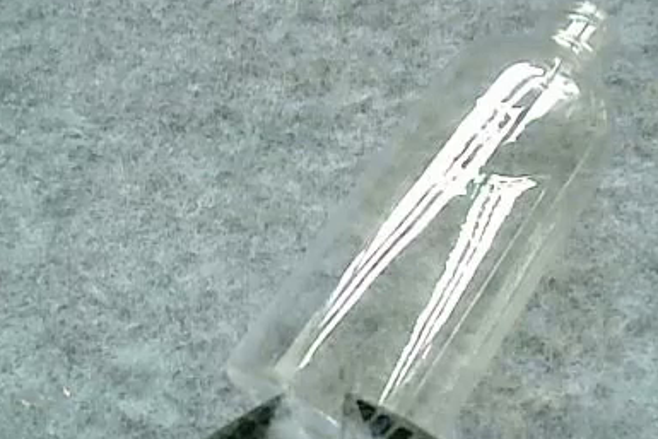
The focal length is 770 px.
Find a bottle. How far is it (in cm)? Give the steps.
Pixel: (395, 313)
Endpoints: (369, 163), (535, 283)
Size in pixels = √((535 − 369)² + (283 − 163)²) = 205 px
Real size ≈ 4.9 cm
Distance from the camera = focal length × real size / size in pixels = 770 × 4.9 / 205 = 18.4 cm
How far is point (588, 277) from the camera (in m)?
0.173
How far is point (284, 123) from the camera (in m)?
0.195
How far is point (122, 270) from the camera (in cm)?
18.4
